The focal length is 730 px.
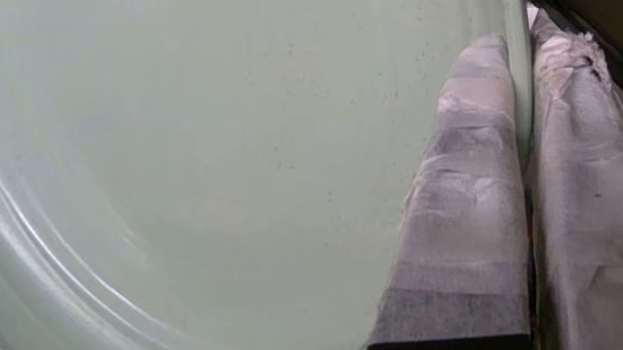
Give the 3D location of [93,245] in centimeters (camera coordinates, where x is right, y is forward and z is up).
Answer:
(-6.3, 23.8, -2.0)

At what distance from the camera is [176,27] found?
0.670ft

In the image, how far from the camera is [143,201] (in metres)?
0.23

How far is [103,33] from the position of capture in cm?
21.8

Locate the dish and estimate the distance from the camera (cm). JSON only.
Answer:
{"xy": [165, 55], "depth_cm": 20.9}

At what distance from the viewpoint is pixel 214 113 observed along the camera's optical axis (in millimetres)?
207

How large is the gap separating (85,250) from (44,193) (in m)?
0.02

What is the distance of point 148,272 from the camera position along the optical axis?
0.23 meters

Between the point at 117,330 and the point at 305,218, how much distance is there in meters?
0.07

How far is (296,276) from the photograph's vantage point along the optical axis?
0.20 meters

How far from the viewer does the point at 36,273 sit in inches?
9.52

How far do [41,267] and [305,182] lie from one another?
9.3 centimetres

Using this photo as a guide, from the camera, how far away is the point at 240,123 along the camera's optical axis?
0.20 meters

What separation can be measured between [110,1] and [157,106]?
32 mm

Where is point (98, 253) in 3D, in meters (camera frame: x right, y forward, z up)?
(-0.061, 0.237, -0.022)
